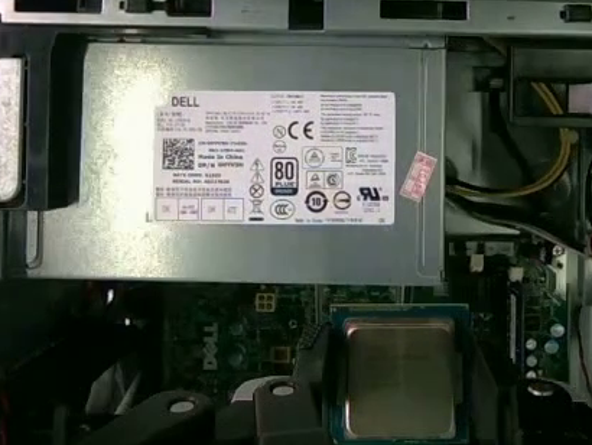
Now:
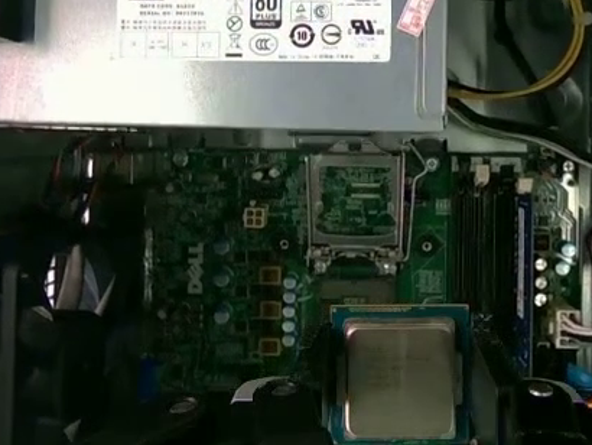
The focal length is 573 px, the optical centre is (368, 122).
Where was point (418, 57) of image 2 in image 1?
[418, 220]
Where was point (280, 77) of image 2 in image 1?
[297, 238]
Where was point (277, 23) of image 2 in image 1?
[294, 191]
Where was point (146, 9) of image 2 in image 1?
[178, 177]
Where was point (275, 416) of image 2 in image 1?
on the gripper
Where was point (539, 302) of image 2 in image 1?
hidden
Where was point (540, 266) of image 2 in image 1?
[531, 346]
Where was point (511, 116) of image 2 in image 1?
[504, 201]
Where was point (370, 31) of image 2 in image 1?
[376, 197]
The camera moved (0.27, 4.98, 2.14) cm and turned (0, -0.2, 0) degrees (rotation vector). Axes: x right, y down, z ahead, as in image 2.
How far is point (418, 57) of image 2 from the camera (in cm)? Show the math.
Match in image 1: (418, 220)
Lens distortion: small
Without the rotation = (418, 220) rotated by (0, 0.2, 0) degrees = (420, 220)
Shift in y = 220 - 57 = 163 px
Pixels from centre = 220 - 122 = 98 px
Depth = (focal length * move down - pixels from centre * move ahead) / shift = (573 * 4.98 - 98 * 2.14) / 163 = (2853.54 - 209.72) / 163 = 2643.82 / 163 = 16.2 cm
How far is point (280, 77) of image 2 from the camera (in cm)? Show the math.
Match in image 1: (297, 238)
Lens distortion: small
Without the rotation = (297, 238) rotated by (0, 0.2, 0) degrees = (299, 238)
Shift in y = 238 - 77 = 161 px
Pixels from centre = 238 - 122 = 116 px
Depth = (focal length * move down - pixels from centre * move ahead) / shift = (573 * 4.98 - 116 * 2.14) / 161 = (2853.54 - 248.24) / 161 = 2605.3 / 161 = 16.2 cm
